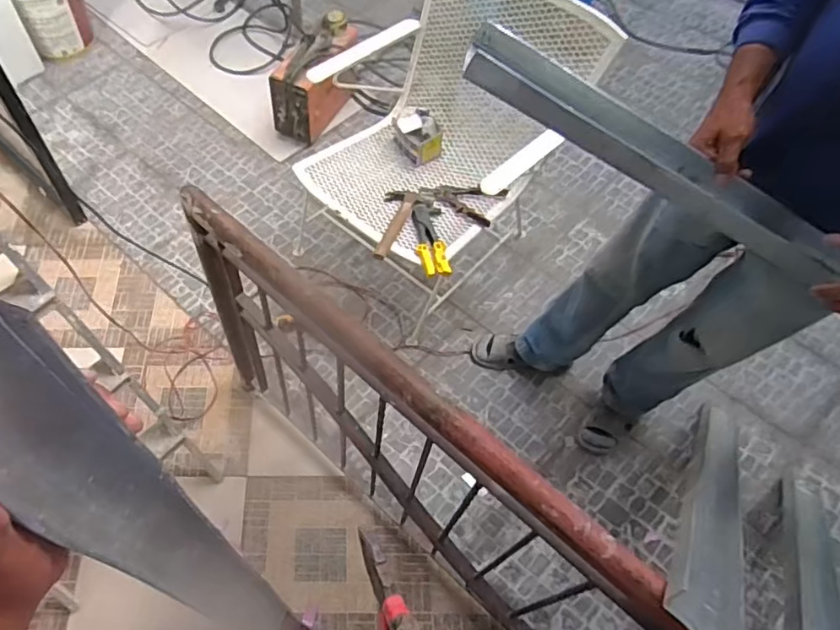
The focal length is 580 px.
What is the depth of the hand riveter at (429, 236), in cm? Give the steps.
Opposite edges: (421, 199), (437, 275)
Physical size ≈ 20.5 cm
Apparent size = √((437 − 421)² + (275 − 199)²) = 78 px
Depth = focal length × physical size / apparent size = 580 × 20.5 / 78 = 152.4 cm
